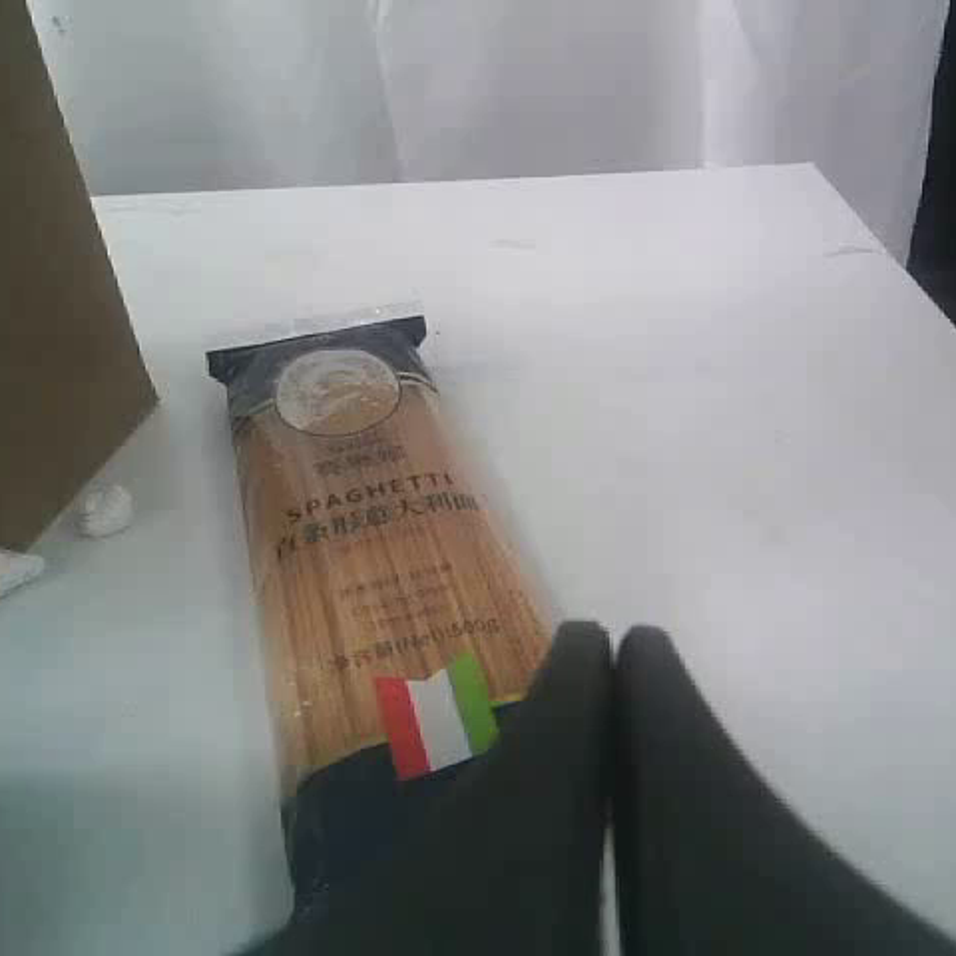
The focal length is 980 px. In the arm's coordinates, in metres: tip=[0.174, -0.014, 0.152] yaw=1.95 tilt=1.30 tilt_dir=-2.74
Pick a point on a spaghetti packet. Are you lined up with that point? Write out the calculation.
Spaghetti packet: pixel (367, 540)
Where the gripper would land if it went straight down: below the image
Gap right in the image ≈ -0.091 m
Gap up in the image ≈ 0.177 m
Image right, in the arm's axes = (cos(yaw), sin(yaw)) = (cos(1.95), sin(1.95)) = (-0.370, 0.929)
Image up, in the arm's axes = (-sin(yaw), cos(yaw)) = (-0.929, -0.370)
Move = gap right * image right + gap up * image up = -0.091 * (-0.370, 0.929) + 0.177 * (-0.929, -0.370) = (-0.131, -0.150) m
Goal = tip + move = (0.174, -0.014) + (-0.131, -0.150) = (0.043, -0.164) m
Length of the move = sqrt((-0.131)^2 + (-0.150)^2) = 0.199 m
Lined up (within 0.02 m)? 0.199 >= 0.02, so no
